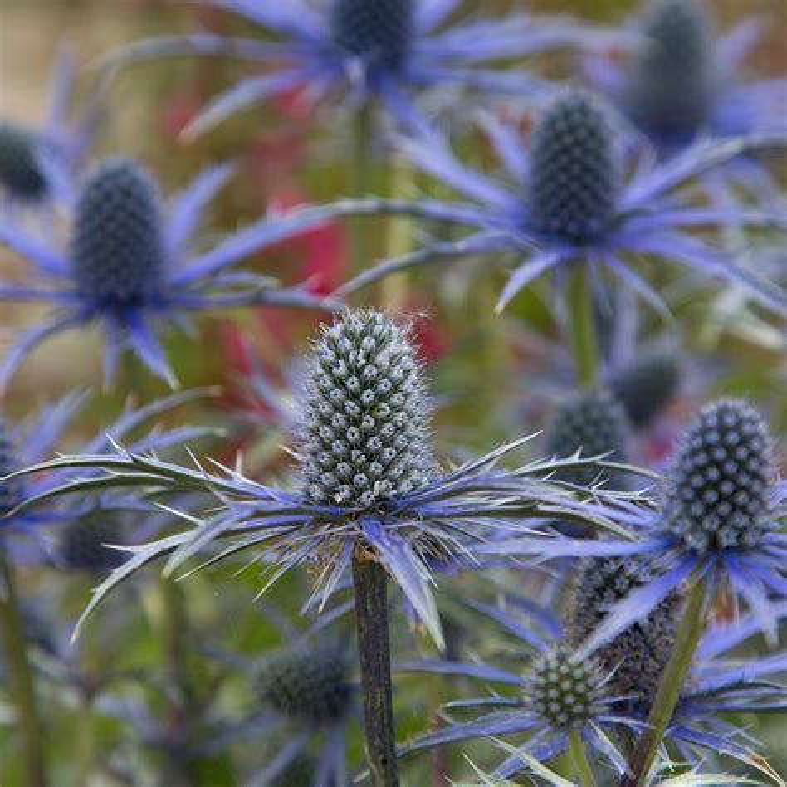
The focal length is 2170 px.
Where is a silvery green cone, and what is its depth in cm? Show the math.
Pixel: (364, 415)
Edges: (362, 508), (366, 309)
Size in the image = √((366 − 362)² + (508 − 309)²) = 199 px
Real size ≈ 3.2 cm
Depth = focal length × real size / size in the image = 2170 × 3.2 / 199 = 34.9 cm
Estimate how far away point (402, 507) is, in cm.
34.5
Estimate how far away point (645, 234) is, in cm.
47.0
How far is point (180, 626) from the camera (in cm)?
48.0
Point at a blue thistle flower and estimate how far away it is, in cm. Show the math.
Pixel: (352, 479)
Edges: (63, 488), (586, 464)
Size in the image = √((586 − 63)² + (488 − 464)²) = 524 px
Real size ≈ 8.4 cm
Depth = focal length × real size / size in the image = 2170 × 8.4 / 524 = 34.8 cm
